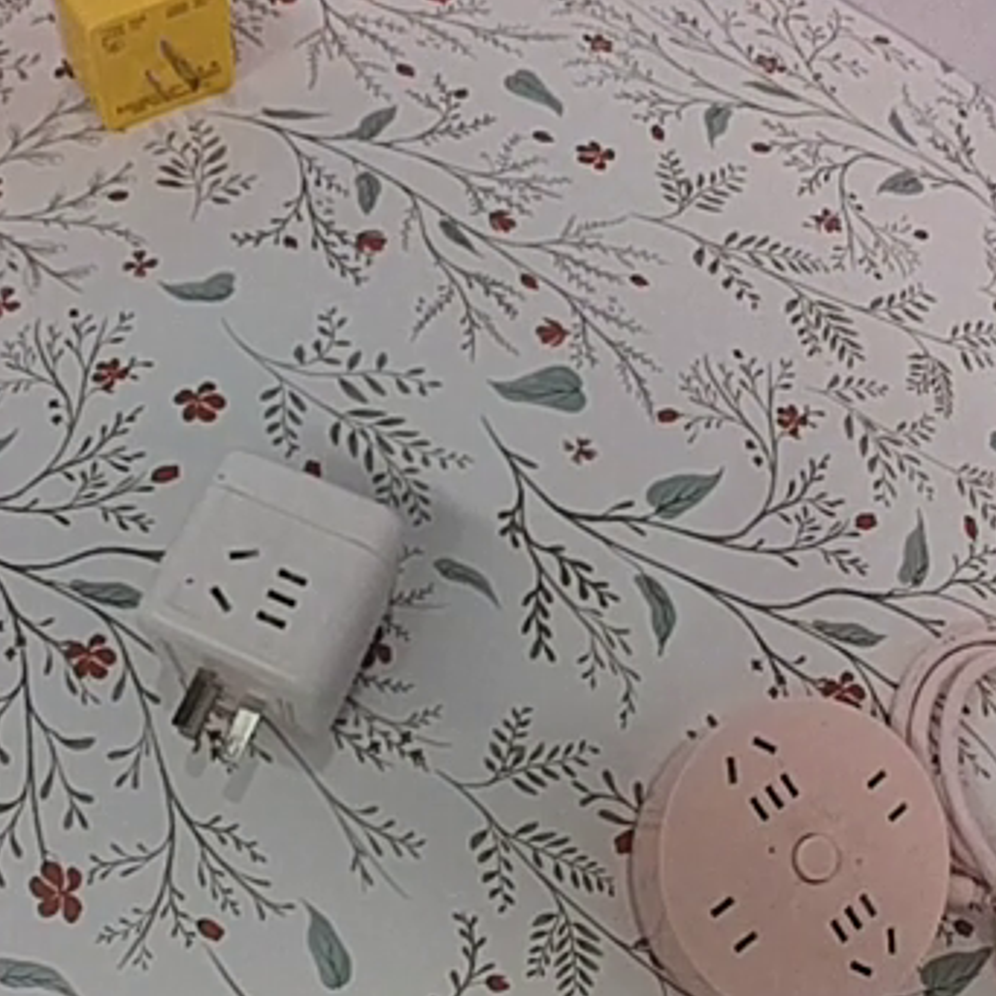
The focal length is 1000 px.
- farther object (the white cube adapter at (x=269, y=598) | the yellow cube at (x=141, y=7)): the yellow cube
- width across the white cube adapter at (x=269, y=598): 2.3 in
